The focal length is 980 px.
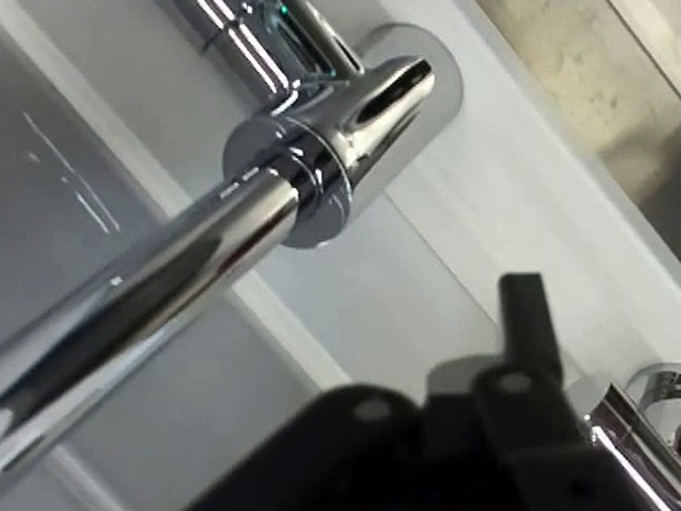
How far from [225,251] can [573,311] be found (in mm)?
202

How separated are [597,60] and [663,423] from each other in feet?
0.75

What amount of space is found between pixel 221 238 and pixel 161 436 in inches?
3.16

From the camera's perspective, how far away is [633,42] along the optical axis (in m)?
0.55

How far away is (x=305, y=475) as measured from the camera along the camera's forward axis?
0.358 ft

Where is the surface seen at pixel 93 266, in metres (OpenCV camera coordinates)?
(-0.088, 0.004, 0.367)

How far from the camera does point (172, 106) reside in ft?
1.35

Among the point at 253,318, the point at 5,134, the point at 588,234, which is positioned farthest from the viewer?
the point at 588,234

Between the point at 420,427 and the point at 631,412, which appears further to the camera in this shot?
the point at 631,412

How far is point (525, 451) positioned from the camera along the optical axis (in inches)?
4.16

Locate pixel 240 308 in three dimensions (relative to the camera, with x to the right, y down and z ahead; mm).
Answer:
(-39, 21, 401)

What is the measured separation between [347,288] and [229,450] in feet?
0.30

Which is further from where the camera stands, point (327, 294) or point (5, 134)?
point (327, 294)

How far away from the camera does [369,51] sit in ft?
1.39

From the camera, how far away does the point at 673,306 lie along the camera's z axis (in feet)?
1.42

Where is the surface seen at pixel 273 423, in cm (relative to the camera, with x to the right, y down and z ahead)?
(-2.5, 6.5, 38.8)

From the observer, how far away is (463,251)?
1.536ft

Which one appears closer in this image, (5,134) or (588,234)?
(5,134)

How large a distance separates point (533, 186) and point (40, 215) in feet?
0.68

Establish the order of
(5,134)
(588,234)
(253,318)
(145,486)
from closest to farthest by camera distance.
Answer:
(145,486) → (5,134) → (253,318) → (588,234)

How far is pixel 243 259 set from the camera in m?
0.33

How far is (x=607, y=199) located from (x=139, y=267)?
0.22m

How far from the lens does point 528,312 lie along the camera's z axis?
5.91 inches
